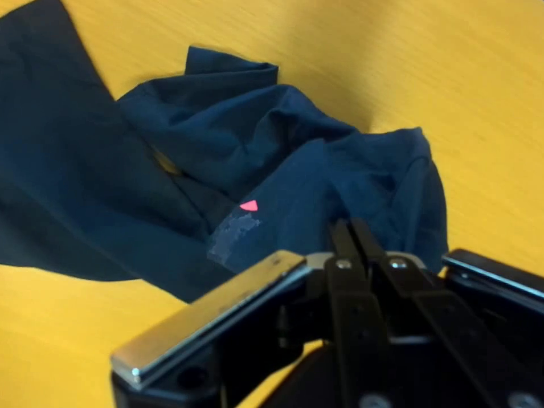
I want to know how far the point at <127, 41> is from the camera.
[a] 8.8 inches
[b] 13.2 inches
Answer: [b] 13.2 inches
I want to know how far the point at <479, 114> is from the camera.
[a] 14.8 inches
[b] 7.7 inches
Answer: [a] 14.8 inches
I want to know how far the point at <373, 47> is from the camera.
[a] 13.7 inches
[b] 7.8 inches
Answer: [a] 13.7 inches
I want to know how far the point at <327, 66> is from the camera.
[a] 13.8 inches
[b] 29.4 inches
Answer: [a] 13.8 inches
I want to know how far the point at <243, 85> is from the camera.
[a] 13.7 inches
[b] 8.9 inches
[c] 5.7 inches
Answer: [a] 13.7 inches
